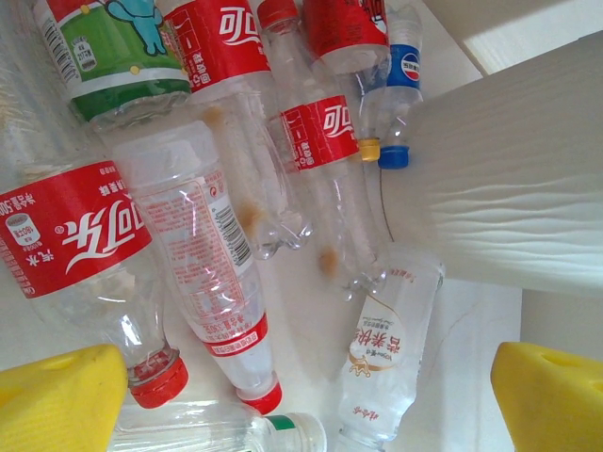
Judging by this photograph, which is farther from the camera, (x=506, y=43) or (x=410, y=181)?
(x=506, y=43)

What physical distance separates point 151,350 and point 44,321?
0.175 feet

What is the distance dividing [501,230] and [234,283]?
0.761 ft

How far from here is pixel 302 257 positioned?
1.074 feet

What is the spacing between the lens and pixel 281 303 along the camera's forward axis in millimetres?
309

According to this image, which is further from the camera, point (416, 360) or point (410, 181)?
point (410, 181)

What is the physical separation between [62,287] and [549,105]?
1.115 feet

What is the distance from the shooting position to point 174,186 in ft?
0.640

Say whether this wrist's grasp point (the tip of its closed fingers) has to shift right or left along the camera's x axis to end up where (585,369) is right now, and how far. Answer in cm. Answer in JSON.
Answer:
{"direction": "right", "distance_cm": 5.5}

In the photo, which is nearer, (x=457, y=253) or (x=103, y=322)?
(x=103, y=322)

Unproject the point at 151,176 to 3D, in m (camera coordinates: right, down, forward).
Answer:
(-0.078, -0.025, 0.191)

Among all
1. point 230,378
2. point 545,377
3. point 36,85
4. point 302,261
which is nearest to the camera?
point 545,377

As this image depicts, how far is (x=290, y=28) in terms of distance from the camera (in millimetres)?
284

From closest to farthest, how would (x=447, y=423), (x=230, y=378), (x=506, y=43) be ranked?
(x=230, y=378)
(x=447, y=423)
(x=506, y=43)

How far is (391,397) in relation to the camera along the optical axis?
30.8 cm

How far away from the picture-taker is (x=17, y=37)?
16.7 cm

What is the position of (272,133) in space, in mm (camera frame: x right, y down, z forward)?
(-23, -71, 285)

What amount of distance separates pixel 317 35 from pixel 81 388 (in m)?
0.308

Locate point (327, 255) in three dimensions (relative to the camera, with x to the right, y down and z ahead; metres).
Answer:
(0.022, 0.027, 0.326)

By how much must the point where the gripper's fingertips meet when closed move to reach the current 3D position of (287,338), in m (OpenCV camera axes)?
(-0.014, 0.061, 0.219)

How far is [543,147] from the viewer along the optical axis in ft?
0.914

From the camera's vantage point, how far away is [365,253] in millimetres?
308

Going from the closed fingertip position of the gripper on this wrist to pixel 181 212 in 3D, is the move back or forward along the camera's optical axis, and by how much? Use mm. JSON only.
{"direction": "forward", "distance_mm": 107}

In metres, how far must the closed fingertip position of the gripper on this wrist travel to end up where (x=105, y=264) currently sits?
0.119

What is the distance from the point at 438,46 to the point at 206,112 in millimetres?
417

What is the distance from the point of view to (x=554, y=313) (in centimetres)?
70.2

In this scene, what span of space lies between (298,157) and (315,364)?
185 mm
